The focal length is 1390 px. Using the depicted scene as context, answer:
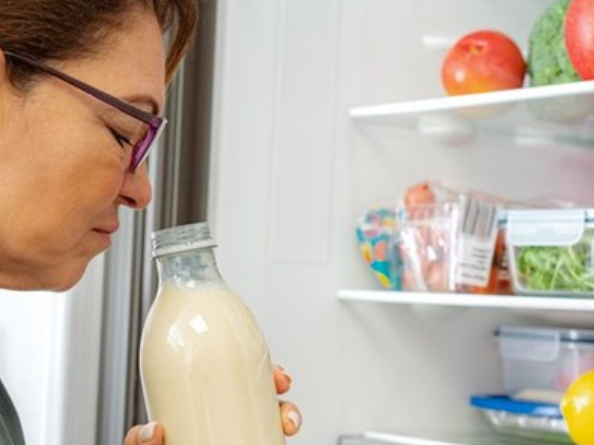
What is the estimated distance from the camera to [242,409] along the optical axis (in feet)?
3.32

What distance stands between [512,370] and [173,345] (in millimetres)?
898

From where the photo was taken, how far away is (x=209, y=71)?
1.67 metres

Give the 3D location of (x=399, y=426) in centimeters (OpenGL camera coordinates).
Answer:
(13, -27, -181)

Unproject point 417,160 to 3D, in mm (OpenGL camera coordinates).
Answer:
(159, 82, -1857)

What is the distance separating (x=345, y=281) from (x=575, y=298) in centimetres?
36

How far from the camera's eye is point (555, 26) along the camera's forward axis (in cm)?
163

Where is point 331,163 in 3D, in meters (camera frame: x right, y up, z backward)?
(0.04, 0.07, -1.77)

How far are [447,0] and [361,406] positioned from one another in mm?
553

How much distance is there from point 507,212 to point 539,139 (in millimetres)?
269

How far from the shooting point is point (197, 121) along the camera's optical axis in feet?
5.48

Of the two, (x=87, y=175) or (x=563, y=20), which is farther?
(x=563, y=20)

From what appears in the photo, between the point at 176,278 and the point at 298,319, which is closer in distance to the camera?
the point at 176,278

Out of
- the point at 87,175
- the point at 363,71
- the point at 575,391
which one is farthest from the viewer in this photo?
the point at 363,71

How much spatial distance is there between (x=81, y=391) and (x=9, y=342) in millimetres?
120

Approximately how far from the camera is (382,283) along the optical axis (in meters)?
1.80

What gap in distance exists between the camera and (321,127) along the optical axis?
1.77m

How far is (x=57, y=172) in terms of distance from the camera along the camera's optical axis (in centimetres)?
91

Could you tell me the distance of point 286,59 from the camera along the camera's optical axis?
1739 millimetres

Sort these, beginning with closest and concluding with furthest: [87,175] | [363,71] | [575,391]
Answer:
[87,175] → [575,391] → [363,71]

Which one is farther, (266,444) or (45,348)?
(45,348)

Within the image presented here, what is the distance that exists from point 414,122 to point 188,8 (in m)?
0.77

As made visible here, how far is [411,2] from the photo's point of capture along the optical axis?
1849mm
